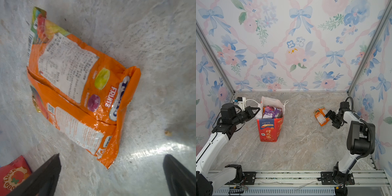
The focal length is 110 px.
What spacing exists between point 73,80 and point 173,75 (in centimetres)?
8.8

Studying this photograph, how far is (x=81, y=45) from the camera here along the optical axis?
0.11 meters

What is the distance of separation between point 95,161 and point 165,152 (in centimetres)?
11.1

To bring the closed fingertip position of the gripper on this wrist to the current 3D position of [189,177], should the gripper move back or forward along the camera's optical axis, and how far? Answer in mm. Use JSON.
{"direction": "back", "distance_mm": 35}

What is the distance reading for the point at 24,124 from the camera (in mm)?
303

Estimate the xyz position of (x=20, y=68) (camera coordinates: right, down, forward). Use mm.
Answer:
(-145, -52, 232)

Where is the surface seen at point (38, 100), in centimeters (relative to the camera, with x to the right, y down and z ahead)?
(-7.3, 0.3, 14.9)

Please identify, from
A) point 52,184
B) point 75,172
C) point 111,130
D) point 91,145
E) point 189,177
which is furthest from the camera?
point 75,172

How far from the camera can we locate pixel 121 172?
0.15m

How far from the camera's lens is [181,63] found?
0.257ft

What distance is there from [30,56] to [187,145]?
0.18 m

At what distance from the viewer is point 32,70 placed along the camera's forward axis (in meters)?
0.13

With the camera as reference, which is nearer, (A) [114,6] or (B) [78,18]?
(A) [114,6]

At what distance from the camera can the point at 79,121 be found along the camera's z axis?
122mm

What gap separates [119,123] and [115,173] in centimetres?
9.9

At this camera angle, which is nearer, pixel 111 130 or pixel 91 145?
pixel 111 130

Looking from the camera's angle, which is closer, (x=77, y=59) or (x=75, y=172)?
(x=77, y=59)

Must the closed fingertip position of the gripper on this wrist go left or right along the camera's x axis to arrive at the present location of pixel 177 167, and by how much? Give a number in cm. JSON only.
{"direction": "right", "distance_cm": 4.3}

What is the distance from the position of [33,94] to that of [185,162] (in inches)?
7.48

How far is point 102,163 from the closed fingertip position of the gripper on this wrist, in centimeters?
7.3

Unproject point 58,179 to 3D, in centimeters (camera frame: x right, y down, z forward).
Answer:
(-9.2, 18.7, 28.2)

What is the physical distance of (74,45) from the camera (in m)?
0.11

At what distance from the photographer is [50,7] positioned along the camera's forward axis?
14.3 centimetres

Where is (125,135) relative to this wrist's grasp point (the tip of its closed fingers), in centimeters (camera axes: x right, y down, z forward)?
(2.2, -0.8, 3.5)

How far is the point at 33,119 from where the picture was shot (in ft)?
0.86

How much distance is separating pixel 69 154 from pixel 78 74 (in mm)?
170

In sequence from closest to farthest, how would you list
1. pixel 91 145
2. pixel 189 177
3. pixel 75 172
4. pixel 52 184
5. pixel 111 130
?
pixel 189 177 < pixel 52 184 < pixel 111 130 < pixel 91 145 < pixel 75 172
